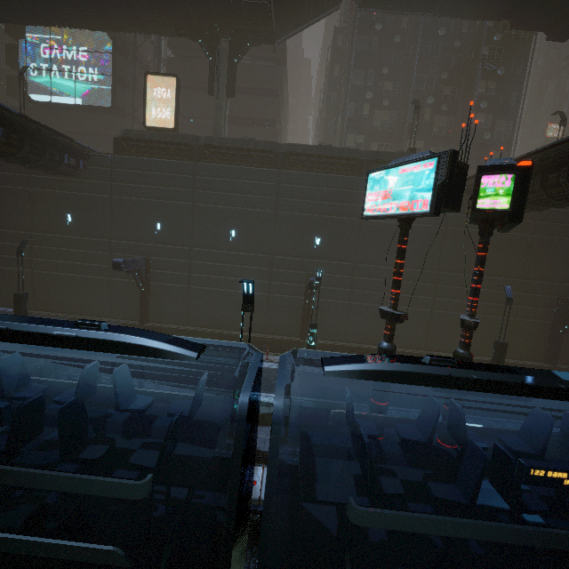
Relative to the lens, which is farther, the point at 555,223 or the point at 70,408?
the point at 555,223

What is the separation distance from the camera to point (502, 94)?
1142 inches

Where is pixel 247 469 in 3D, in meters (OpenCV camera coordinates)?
(-0.59, 2.97, 4.55)

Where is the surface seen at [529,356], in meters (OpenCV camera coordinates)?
(18.20, 5.38, 21.14)

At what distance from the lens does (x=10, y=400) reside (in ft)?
18.2

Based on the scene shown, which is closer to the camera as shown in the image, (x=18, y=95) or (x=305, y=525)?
(x=305, y=525)

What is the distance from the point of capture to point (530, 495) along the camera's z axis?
4031 mm

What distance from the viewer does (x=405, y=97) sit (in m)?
28.2

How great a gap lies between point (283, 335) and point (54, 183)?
1990 cm

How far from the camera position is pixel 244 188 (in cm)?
2006

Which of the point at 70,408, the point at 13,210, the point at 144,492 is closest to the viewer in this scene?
the point at 144,492

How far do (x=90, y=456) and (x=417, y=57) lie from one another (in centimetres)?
3679

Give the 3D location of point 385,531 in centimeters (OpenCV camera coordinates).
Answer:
(199, 486, 560)

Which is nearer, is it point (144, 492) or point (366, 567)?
point (144, 492)

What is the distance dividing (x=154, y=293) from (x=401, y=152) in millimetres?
21442

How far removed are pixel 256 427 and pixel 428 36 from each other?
37.2 m

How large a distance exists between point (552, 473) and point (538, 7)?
109ft

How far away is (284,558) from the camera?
4934 millimetres

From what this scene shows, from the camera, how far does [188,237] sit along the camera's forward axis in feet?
68.5

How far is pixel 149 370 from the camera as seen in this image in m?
14.1

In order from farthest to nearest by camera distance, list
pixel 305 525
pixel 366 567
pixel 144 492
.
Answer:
pixel 305 525
pixel 366 567
pixel 144 492

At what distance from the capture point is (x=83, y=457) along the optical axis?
13.0 ft

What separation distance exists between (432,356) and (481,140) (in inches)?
1309
